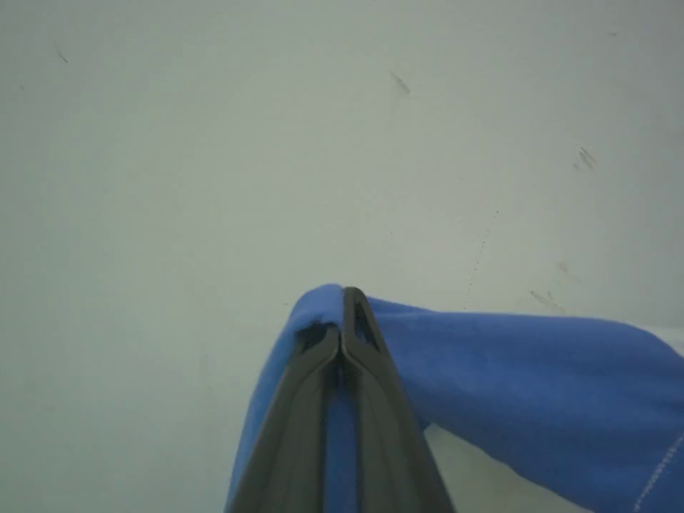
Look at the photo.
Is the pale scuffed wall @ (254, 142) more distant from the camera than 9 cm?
yep
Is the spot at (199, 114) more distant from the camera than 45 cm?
nope
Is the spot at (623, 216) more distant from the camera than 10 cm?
yep
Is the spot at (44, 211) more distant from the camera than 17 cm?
yep
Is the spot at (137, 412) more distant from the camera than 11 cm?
yep
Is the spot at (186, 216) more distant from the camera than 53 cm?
nope
